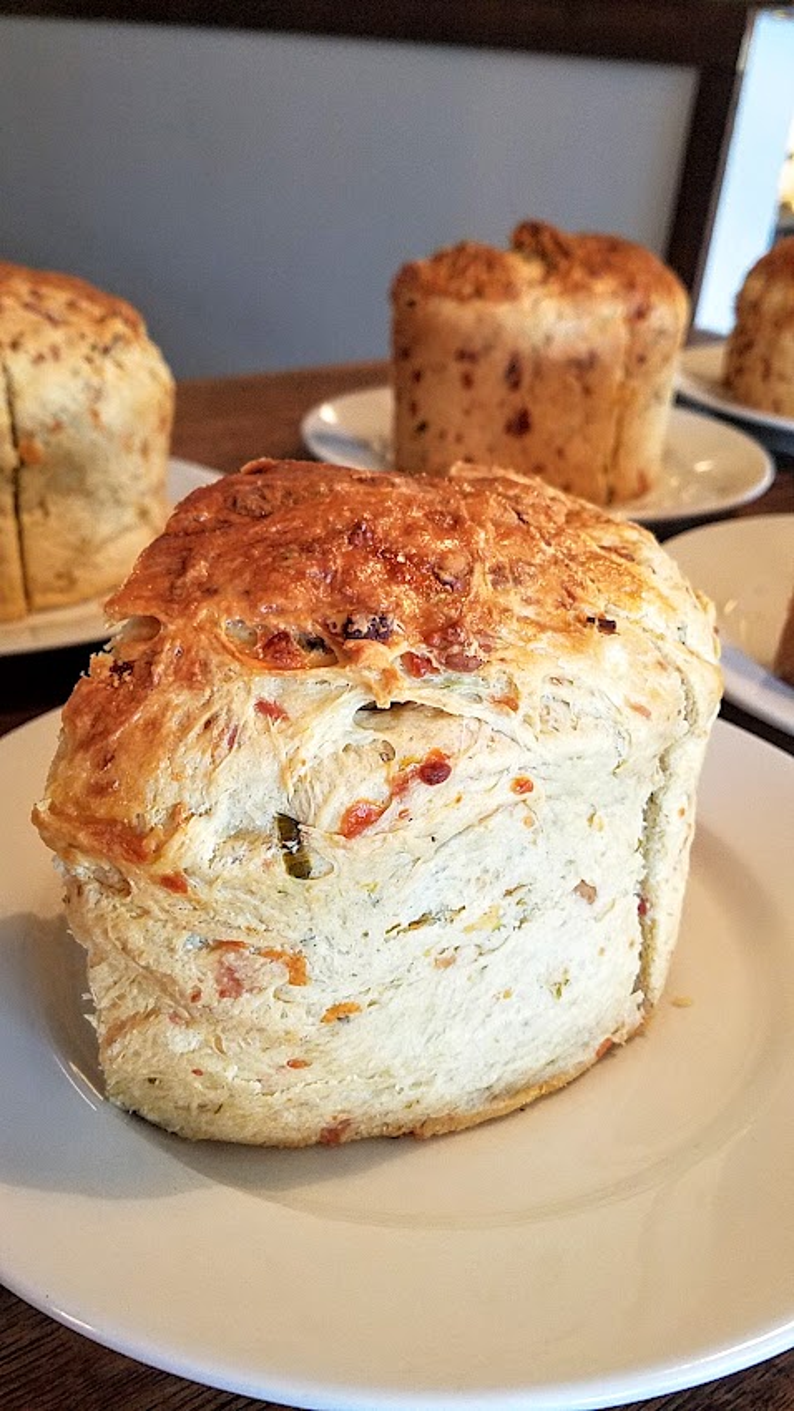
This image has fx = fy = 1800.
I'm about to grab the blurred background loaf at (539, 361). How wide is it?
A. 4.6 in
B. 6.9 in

A

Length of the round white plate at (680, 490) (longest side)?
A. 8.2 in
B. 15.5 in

A

